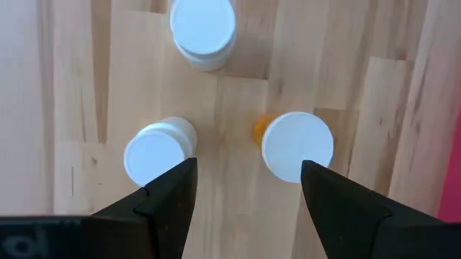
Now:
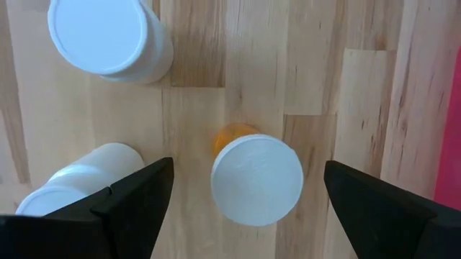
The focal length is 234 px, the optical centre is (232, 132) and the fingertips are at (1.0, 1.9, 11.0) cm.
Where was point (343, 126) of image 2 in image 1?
[364, 121]
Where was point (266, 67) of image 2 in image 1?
[304, 68]
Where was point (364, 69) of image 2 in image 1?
[385, 75]
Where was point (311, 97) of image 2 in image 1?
[338, 94]
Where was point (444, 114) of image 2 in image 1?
[454, 120]
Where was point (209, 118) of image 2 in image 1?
[253, 104]
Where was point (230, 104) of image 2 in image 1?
[271, 95]
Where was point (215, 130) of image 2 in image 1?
[257, 115]
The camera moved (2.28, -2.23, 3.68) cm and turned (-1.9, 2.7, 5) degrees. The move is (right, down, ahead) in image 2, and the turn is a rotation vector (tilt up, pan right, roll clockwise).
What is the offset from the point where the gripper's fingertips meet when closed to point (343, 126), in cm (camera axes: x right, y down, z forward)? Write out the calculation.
Match in image 1: (364, 121)
Lens distortion: small
Without the rotation = (364, 121) rotated by (1.9, -2.7, -5) degrees = (348, 103)
Shift in y = 103 - 126 = -23 px
Pixels from centre = 103 - 132 = -29 px
Depth = (focal length · move down - pixels from centre · move ahead) / shift = (234 · (-2.23) - (-29) · 3.68) / (-23) = (-521.82 - (-106.72)) / (-23) = -415.1 / (-23) = 18.0 cm
Right of the camera = (x - centre x) · depth / focal length = (343 - 232) · 18.0 / 234 = 8.5 cm
Down from the camera = (y - centre y) · depth / focal length = (126 - 132) · 18.0 / 234 = -0.5 cm
From the fingertips = (right, down, depth) - fingertips = (8.5, -0.5, 18.0) - (1.0, 1.9, 11.0) = (7.5, -2.4, 7.0) cm
If I closed now, would that point be between the fingertips? no
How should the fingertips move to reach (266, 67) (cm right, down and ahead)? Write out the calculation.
Match in image 1: (304, 68)
Lens distortion: small
Without the rotation = (304, 68) rotated by (1.9, -2.7, -5) degrees = (287, 55)
Shift in x = 287 - 266 = 21 px
Pixels from centre = 287 - 232 = 55 px
Depth = (focal length · move right - pixels from centre · move ahead) / shift = (234 · 2.28 - 55 · 3.68) / 21 = (533.52 - 202.4) / 21 = 331.12 / 21 = 15.8 cm
Right of the camera = (x - centre x) · depth / focal length = (266 - 232) · 15.8 / 234 = 2.3 cm
Down from the camera = (y - centre y) · depth / focal length = (67 - 132) · 15.8 / 234 = -4.4 cm
From the fingertips = (right, down, depth) - fingertips = (2.3, -4.4, 15.8) - (1.0, 1.9, 11.0) = (1.3, -6.3, 4.8) cm
If I closed now, would that point be between the fingertips? no
